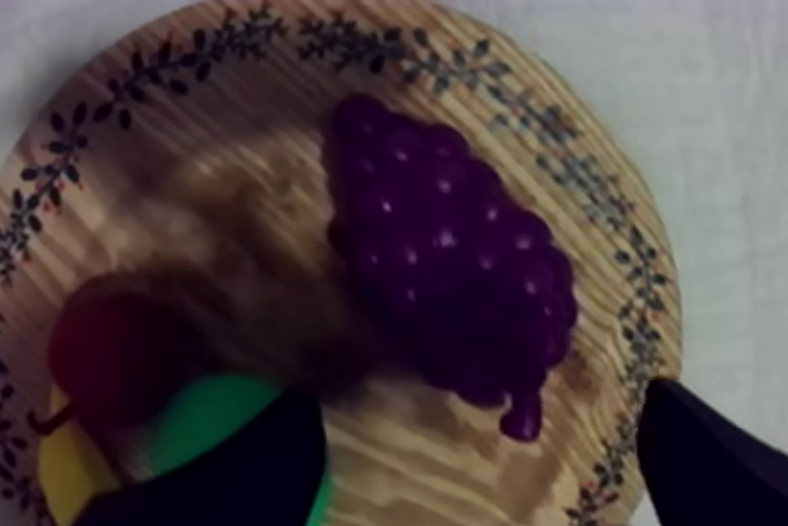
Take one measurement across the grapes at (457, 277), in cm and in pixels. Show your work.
Actual span ≈ 11.9 cm
Edges: (325, 137), (546, 372)
Apparent span = sqrt((546 - 325)^2 + (372 - 137)^2) = 323 px
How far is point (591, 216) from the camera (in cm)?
23.4
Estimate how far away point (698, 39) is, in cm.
24.7
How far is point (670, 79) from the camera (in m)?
0.246
